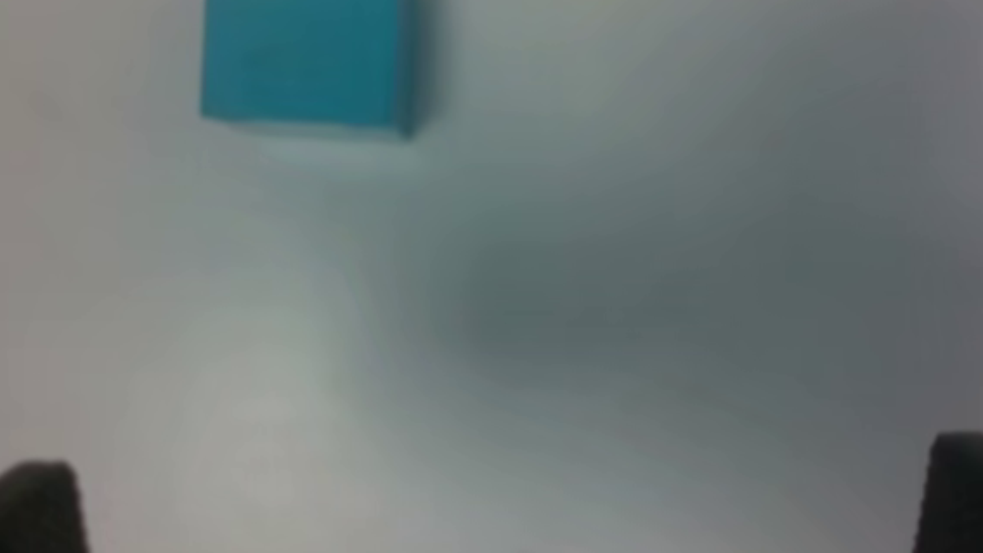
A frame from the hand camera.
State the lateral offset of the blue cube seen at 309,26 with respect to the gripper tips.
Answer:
3.3cm left.
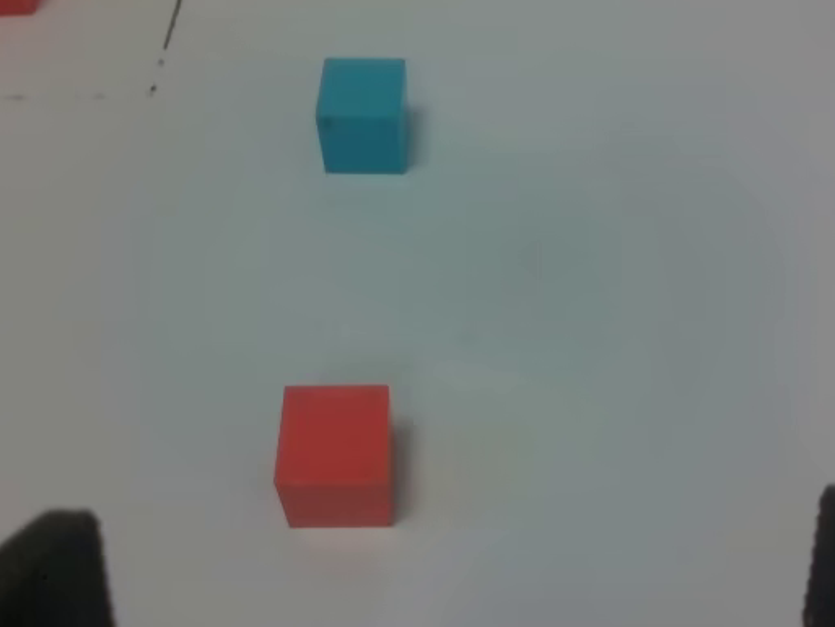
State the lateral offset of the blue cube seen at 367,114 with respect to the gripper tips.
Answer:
2.3cm left.
